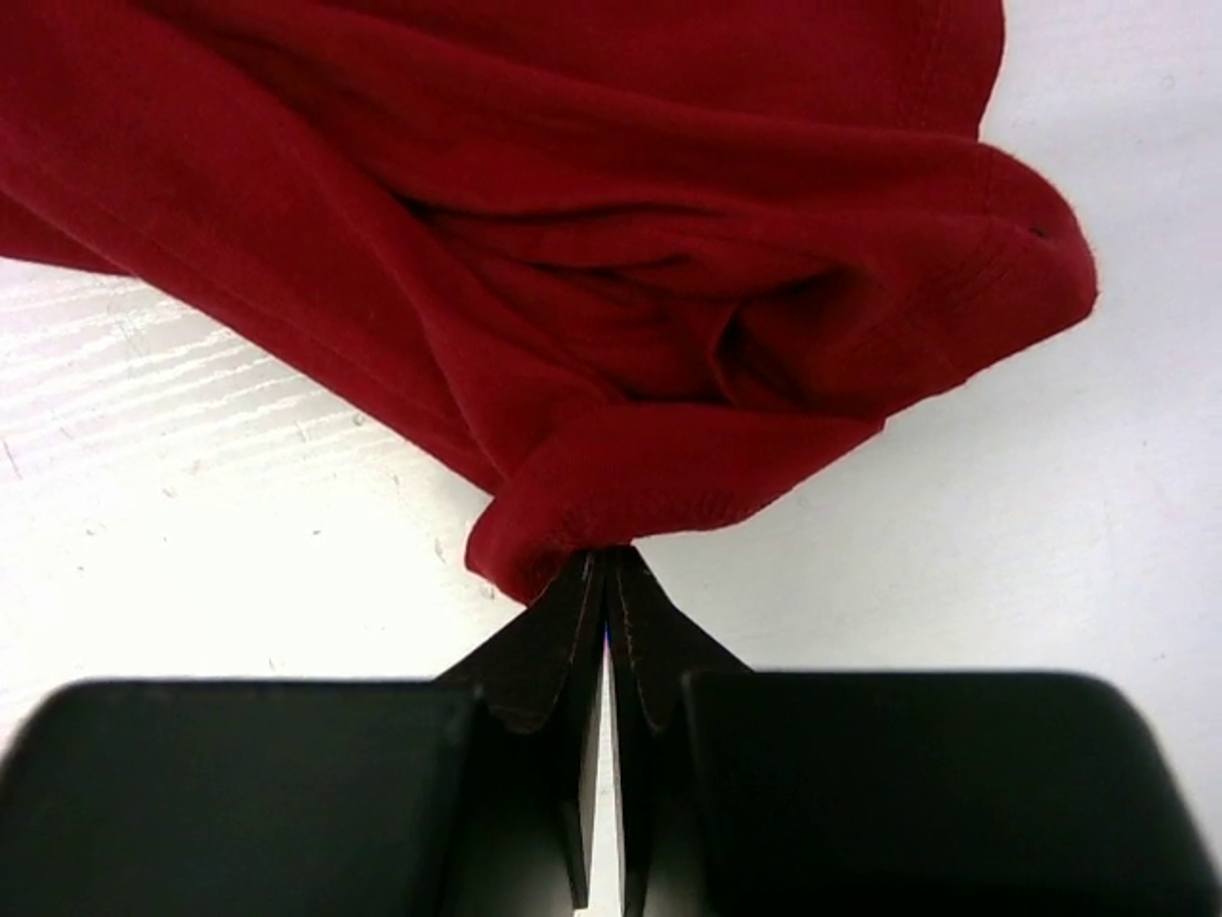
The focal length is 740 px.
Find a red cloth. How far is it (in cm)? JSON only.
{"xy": [638, 256], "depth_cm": 14.4}
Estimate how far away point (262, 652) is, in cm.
18.2
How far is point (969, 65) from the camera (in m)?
0.158
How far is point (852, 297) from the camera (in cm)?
13.7
